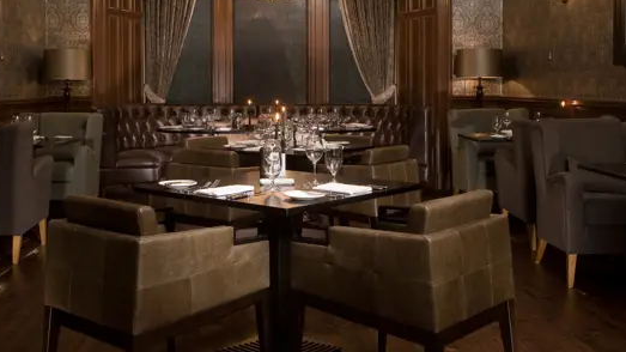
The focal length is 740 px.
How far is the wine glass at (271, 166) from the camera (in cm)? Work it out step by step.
Endpoints: (272, 139), (270, 188)
True size ≈ 23.1 cm
Apparent size = √((272 - 270)² + (188 - 139)²) = 49 px
Depth = focal length · true size / apparent size = 740 · 23.1 / 49 = 348.9 cm
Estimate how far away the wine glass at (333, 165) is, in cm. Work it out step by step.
Endpoints: (334, 144), (334, 181)
True size ≈ 17.9 cm
Apparent size = 181 - 144 = 37 px
Depth = focal length · true size / apparent size = 740 · 17.9 / 37 = 358.0 cm
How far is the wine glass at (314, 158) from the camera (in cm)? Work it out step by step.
Endpoints: (321, 140), (312, 183)
True size ≈ 21.7 cm
Apparent size = √((321 - 312)² + (183 - 140)²) = 44 px
Depth = focal length · true size / apparent size = 740 · 21.7 / 44 = 365.0 cm
